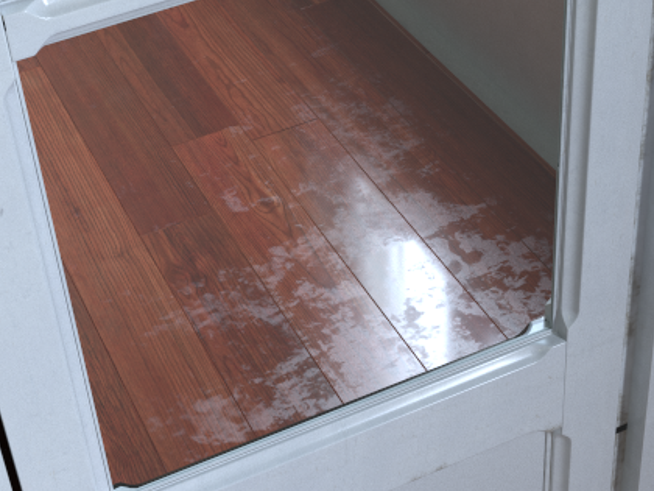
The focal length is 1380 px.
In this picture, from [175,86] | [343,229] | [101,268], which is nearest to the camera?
[175,86]

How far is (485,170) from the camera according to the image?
1.05m

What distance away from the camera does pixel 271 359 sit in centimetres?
106

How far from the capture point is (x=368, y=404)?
1.14 metres

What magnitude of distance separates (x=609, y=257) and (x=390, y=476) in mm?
257

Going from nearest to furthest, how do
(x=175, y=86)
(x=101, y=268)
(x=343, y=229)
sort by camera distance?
(x=175, y=86) → (x=101, y=268) → (x=343, y=229)

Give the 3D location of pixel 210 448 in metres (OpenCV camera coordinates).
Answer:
(-0.09, 0.16, 1.09)

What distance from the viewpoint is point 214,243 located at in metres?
0.97

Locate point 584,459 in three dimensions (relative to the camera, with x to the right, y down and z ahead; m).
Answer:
(0.23, 0.19, 1.30)

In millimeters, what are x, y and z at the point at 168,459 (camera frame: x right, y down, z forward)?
(-122, 163, 1077)

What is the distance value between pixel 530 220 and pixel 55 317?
389 millimetres

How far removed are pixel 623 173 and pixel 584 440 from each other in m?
0.30

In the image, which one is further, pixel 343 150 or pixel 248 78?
pixel 343 150

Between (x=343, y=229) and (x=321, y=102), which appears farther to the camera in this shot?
(x=343, y=229)

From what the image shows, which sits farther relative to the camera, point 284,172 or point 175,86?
point 284,172

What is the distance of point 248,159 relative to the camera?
94 centimetres

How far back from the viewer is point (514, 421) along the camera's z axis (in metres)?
1.22

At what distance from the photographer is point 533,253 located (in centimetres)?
113

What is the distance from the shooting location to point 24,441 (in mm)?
978

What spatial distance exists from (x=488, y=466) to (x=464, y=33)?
0.47m

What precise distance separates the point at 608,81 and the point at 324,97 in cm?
23

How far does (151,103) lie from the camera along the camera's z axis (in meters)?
0.87

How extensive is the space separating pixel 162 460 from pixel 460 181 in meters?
0.31
